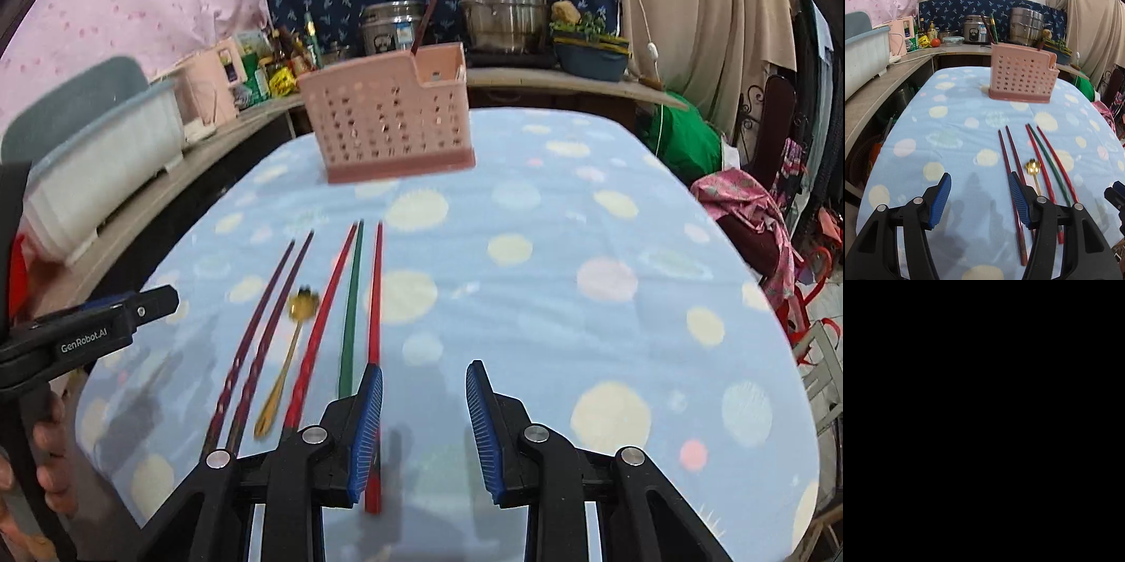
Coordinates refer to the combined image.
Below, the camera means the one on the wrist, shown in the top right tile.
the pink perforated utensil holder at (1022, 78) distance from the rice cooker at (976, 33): 79.2 centimetres
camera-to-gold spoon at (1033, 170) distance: 20.1 centimetres
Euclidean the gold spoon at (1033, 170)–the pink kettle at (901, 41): 82.7 centimetres
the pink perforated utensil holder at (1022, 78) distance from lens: 29.5 centimetres
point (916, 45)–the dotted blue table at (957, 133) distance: 82.8 centimetres
